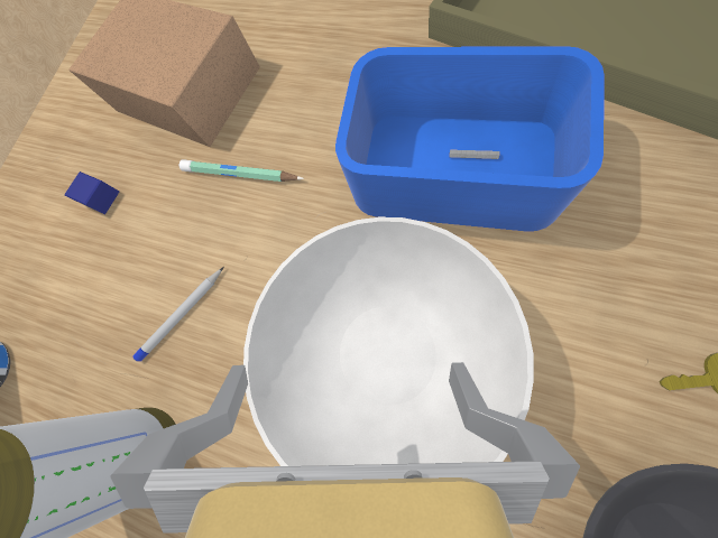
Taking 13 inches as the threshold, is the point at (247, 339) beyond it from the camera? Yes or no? no
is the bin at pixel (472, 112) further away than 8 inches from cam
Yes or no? yes
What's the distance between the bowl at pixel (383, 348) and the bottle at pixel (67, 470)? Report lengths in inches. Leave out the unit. 7.4
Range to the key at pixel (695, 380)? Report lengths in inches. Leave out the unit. 8.7
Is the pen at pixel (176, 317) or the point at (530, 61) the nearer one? point at (530, 61)
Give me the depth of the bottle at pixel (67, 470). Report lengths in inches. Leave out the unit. 7.2
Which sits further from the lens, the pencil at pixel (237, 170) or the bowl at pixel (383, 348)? pencil
